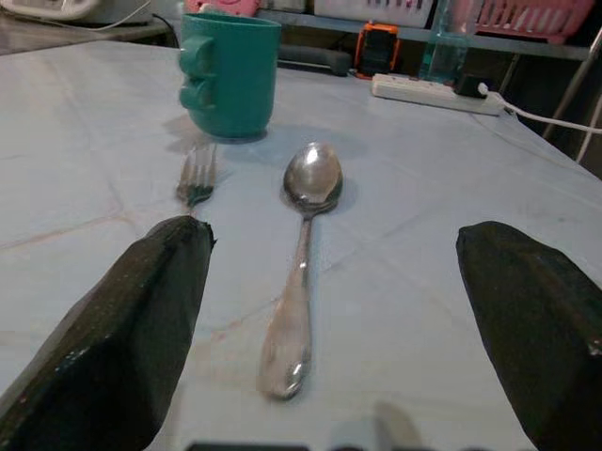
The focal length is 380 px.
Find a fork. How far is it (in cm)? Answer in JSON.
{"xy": [195, 173], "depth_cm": 26.7}
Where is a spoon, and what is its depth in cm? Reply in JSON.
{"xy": [303, 236], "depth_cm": 21.8}
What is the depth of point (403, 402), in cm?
13.4
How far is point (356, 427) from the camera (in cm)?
12.4
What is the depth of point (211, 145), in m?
0.32
